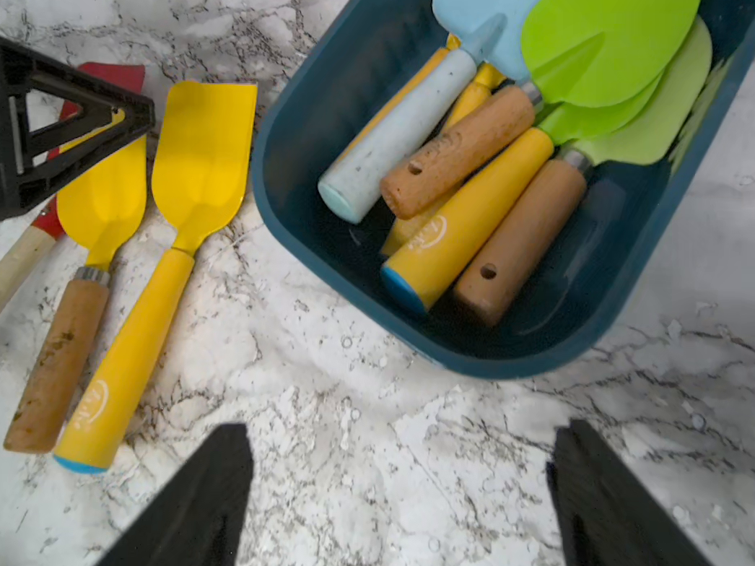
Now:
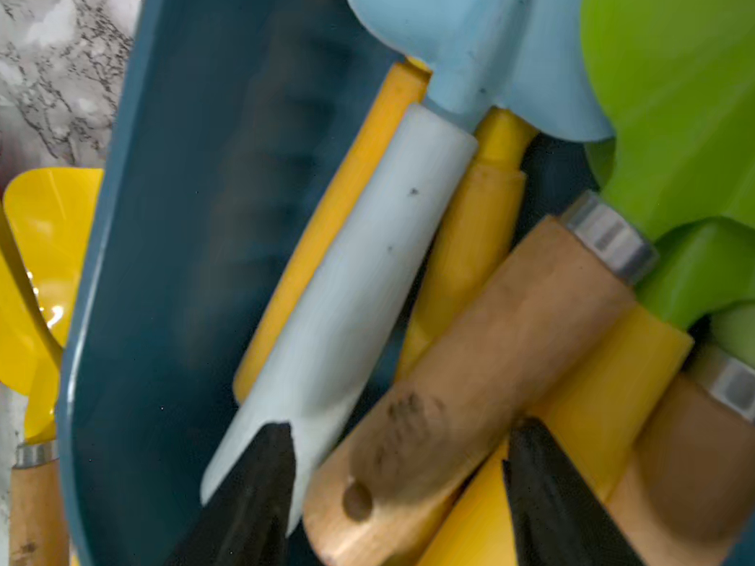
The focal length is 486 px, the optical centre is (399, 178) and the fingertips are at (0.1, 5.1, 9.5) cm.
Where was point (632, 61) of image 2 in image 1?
[539, 48]
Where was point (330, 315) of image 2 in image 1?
[408, 113]
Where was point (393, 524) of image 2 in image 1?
[430, 178]
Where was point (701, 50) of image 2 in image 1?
[561, 47]
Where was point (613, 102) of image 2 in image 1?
[532, 61]
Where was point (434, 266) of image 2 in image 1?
[455, 107]
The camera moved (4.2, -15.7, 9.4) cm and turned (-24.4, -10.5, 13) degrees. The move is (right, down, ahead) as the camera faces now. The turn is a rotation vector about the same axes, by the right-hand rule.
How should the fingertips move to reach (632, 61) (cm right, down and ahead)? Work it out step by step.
In image 1: (539, 48)
Lens distortion: small
Without the rotation = (539, 48) rotated by (24.4, 10.5, -13) degrees = (623, -300)
Parallax in y = -300 − 61 = -361 px
Pixels from centre = -300 − 178 = -478 px
Depth = (focal length × move down − pixels from centre × move ahead) / parallax = (486 × (-15.7) − (-478) × 9.4) / (-361) = (-7630.2 − (-4493.2)) / (-361) = -3137 / (-361) = 8.7 cm
Right of the camera = (x − centre x) × depth / focal length = (632 − 399) × 8.7 / 486 = 4.2 cm
Down from the camera = (y − centre y) × depth / focal length = (61 − 178) × 8.7 / 486 = -2.1 cm
From the fingertips = (right, down, depth) − fingertips = (4.2, -2.1, 8.7) − (0.1, 5.1, 9.5) = (4.1, -7.2, -0.8) cm
Would the fingertips close on that exact spot? no
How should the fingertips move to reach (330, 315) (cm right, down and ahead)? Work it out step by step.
In image 1: (408, 113)
Lens distortion: small
Without the rotation = (408, 113) rotated by (24.4, 10.5, -13) degrees = (464, -140)
Parallax in y = -140 − 315 = -455 px
Pixels from centre = -140 − 178 = -318 px
Depth = (focal length × move down − pixels from centre × move ahead) / parallax = (486 × (-15.7) − (-318) × 9.4) / (-455) = (-7630.2 − (-2989.2)) / (-455) = -4641 / (-455) = 10.2 cm
Right of the camera ≈ -1.5 cm
Down from the camera ≈ 2.7 cm
From the fingertips = (right, down, depth) − fingertips = (-1.5, 2.7, 10.2) − (0.1, 5.1, 9.5) = (-1.6, -2.4, 0.7) cm
Would the fingertips close on that exact spot? no
